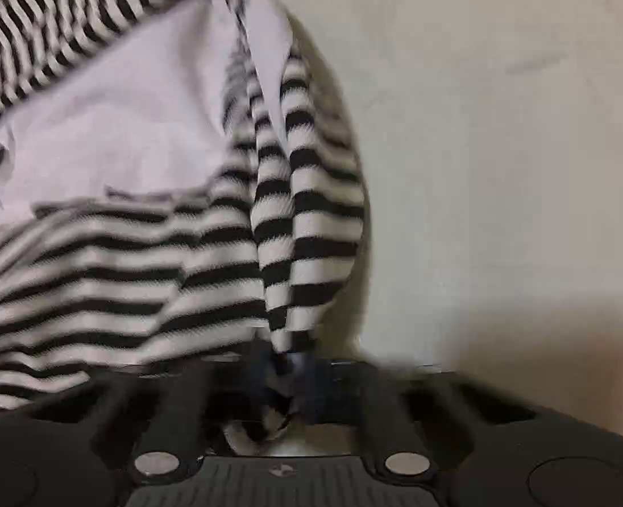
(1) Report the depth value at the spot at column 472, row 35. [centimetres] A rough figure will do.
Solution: It's about 20 cm away.
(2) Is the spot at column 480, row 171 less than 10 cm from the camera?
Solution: No.
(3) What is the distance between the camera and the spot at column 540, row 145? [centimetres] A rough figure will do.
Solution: Looks like 18 cm.
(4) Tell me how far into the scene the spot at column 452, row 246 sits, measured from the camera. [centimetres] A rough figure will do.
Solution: About 18 cm.
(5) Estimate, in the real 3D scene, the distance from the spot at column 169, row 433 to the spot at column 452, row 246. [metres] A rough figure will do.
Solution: Looks like 0.15 m.
